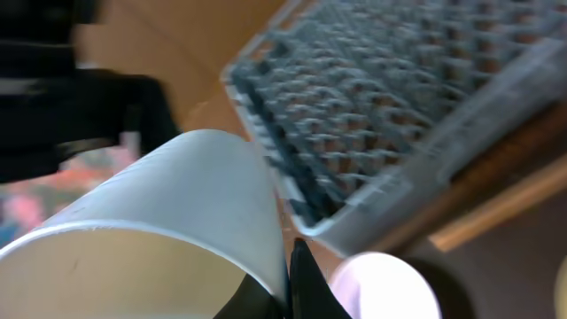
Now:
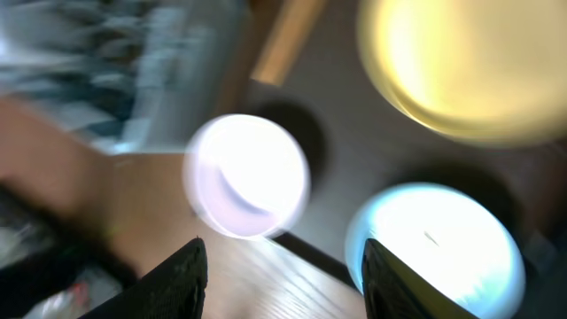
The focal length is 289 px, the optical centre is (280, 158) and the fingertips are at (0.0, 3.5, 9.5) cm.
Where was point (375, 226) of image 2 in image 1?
out of view
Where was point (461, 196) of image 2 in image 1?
out of view
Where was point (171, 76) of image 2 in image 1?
[366, 203]
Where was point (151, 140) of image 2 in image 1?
[324, 235]
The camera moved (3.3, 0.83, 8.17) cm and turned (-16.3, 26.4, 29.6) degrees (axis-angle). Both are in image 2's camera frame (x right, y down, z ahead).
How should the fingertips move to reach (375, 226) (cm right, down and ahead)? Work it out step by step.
Match in image 1: out of view, so can't triangulate
Depth by eye ~ 27.8 cm
Right of the camera = (x - centre x) * depth / focal length = (375 - 280) * 27.8 / 289 = 9.1 cm
Down from the camera = (y - centre y) * depth / focal length = (226 - 158) * 27.8 / 289 = 6.5 cm
Offset = (right, down, depth) - fingertips = (9.1, 6.5, 27.8) - (0.0, 3.5, 9.5) = (9.1, 3.0, 18.3) cm
Between the fingers? no
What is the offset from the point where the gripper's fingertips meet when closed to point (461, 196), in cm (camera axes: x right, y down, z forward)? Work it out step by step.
Match in image 1: out of view, so can't triangulate
Depth by eye ~ 23.9 cm
Right of the camera = (x - centre x) * depth / focal length = (461 - 280) * 23.9 / 289 = 15.0 cm
Down from the camera = (y - centre y) * depth / focal length = (196 - 158) * 23.9 / 289 = 3.1 cm
Offset = (right, down, depth) - fingertips = (15.0, 3.1, 23.9) - (0.0, 3.5, 9.5) = (15.0, -0.4, 14.4) cm
Between the fingers? no
